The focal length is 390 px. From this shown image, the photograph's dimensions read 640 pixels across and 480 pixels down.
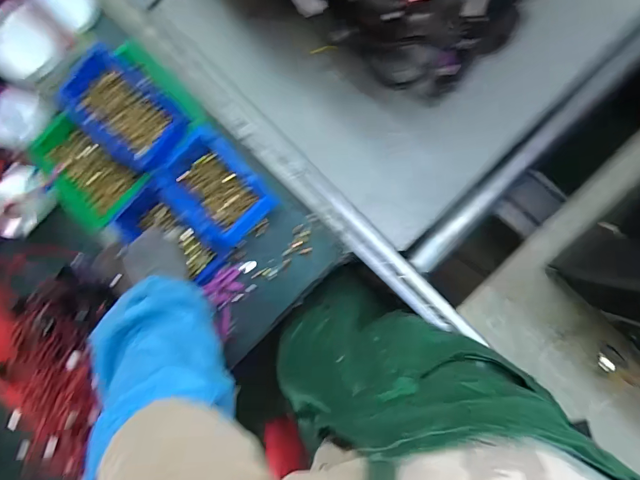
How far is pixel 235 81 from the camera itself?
66.0cm

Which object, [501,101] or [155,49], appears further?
[155,49]

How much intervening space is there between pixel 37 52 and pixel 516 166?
73.0cm

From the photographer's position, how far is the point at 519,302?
56.6 centimetres

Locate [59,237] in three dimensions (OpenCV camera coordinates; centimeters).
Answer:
(-46.2, -0.4, 70.3)

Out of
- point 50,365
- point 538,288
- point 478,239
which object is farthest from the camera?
point 478,239

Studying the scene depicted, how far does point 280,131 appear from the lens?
25.63 inches

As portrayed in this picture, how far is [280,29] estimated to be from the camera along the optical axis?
63.9cm

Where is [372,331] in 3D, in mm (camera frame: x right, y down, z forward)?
(74, 129, 547)

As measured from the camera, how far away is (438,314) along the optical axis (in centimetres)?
60.2

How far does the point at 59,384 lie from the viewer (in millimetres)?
593

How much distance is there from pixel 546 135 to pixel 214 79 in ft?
1.772

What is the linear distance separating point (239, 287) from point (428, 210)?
325 millimetres

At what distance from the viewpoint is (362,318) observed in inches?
23.27

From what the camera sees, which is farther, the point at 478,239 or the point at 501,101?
the point at 478,239

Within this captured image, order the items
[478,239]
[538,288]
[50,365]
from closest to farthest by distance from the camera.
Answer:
[538,288]
[50,365]
[478,239]

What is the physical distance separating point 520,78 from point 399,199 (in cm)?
24.6

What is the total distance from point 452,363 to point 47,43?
27.71 inches

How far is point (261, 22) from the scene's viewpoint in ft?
2.126

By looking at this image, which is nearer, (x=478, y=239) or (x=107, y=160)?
(x=107, y=160)

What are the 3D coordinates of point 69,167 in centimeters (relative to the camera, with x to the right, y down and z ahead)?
(-40.6, -11.8, 64.4)

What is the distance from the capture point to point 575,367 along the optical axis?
22.03 inches

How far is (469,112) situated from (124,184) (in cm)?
56.1
